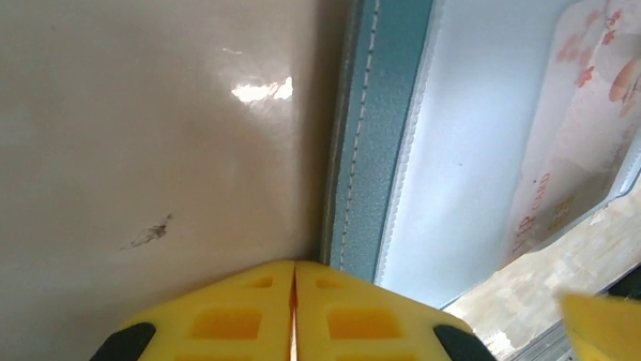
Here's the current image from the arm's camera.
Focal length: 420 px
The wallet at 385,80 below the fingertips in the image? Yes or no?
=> no
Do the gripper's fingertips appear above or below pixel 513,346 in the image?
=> above
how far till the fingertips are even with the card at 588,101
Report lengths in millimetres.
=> 40 millimetres
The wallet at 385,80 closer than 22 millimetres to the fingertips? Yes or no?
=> no
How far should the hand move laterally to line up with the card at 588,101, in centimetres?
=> right 8.2 centimetres
